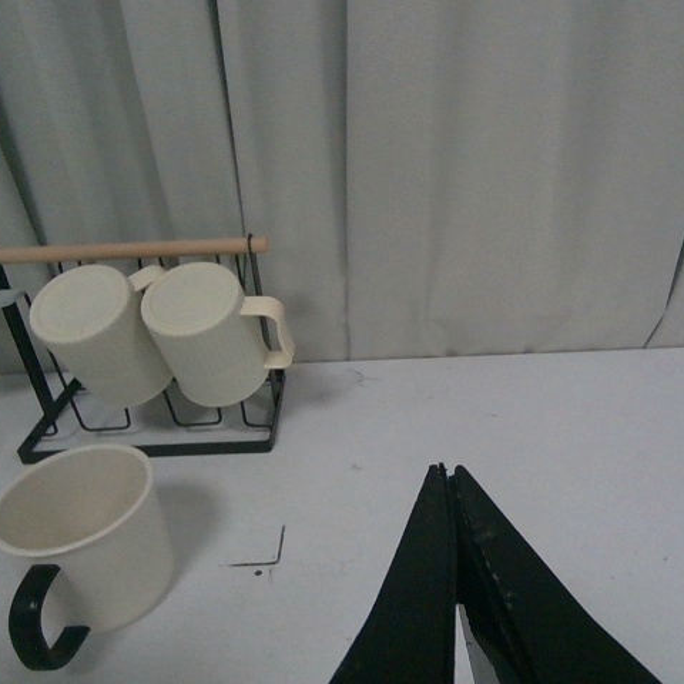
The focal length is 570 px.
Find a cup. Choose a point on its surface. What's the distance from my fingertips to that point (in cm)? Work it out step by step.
Where the fingertips would meet: pixel (422, 476), depth ~ 10.0 cm
Cup: pixel (81, 516), depth ~ 39.8 cm
Forward = object depth - fingertip depth = 39.8 - 10.0 = 29.8 cm
Right of the fingertips ~ -21.7 cm
Down from the fingertips ~ 9.6 cm
Straight-line distance = sqrt(forward**2 + right**2 + down**2) = sqrt(29.8**2 + (-21.7)**2 + 9.6**2) = 38.1 cm
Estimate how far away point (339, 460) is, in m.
0.499
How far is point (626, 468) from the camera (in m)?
0.483
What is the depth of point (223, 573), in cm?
39.9
